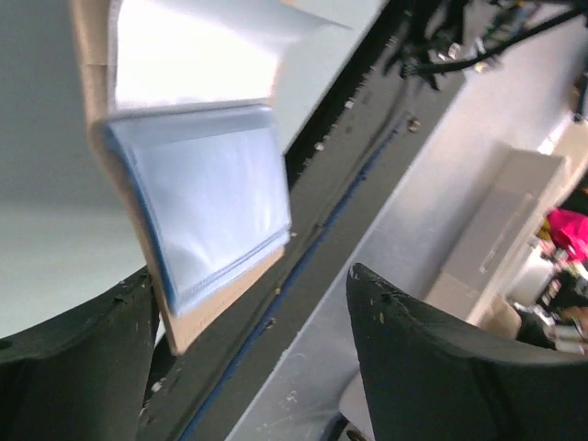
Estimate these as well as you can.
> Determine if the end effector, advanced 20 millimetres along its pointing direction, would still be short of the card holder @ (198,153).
Yes.
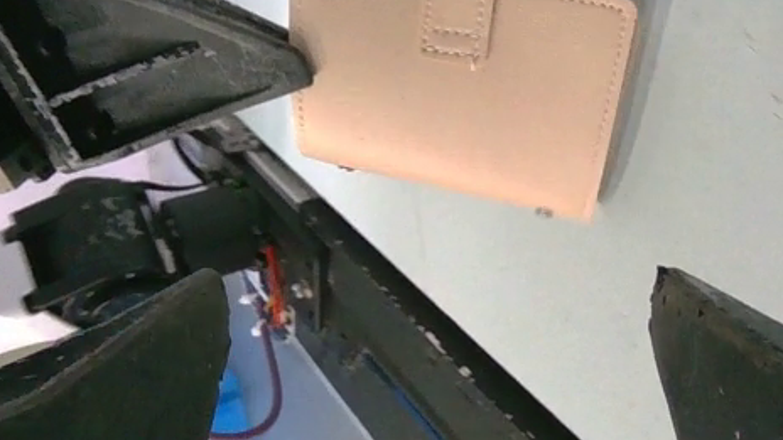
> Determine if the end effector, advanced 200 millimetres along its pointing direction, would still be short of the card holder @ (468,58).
No.
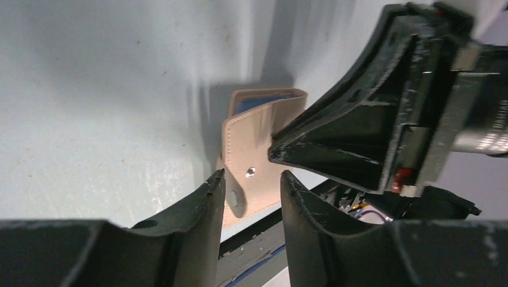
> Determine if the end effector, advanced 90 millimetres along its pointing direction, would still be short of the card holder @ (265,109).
No.
